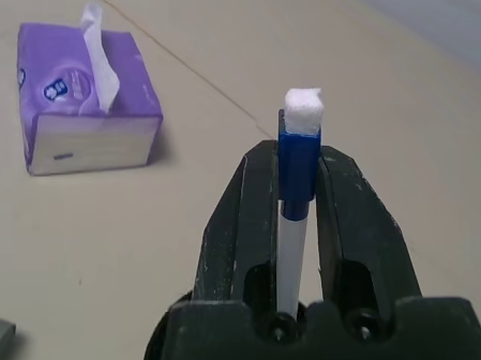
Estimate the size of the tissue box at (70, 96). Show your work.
Physical span ≈ 10.0 cm
Endpoints: (20, 100), (154, 90)
Span in the image = √((154 - 20)² + (100 - 90)²) = 134 px
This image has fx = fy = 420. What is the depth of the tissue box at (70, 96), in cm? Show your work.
Depth = focal length × physical span / span in the image = 420 × 10.0 / 134 = 31.3 cm
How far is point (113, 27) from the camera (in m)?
0.52
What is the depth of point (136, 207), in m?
0.34
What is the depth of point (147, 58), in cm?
49.8
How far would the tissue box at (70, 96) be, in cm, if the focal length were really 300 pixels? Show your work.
Depth = focal length × physical span / span in the image = 300 × 10.0 / 134 = 22.4 cm
